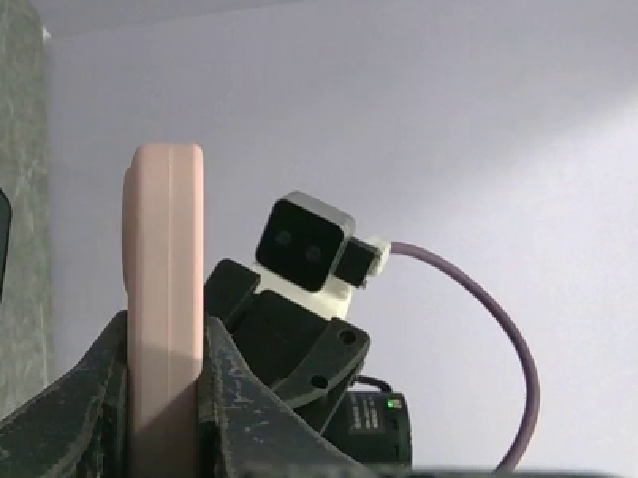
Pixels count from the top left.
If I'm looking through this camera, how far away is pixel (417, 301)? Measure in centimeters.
Approx. 89.4 centimeters
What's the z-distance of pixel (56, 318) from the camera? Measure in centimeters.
Approx. 86.6 centimeters
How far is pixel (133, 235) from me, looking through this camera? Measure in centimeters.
Approx. 10.7 centimeters
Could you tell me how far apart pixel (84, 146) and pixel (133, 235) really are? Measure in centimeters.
Approx. 86.9 centimeters
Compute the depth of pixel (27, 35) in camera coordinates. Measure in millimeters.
Approx. 821 millimeters
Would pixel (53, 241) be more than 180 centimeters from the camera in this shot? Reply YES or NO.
NO
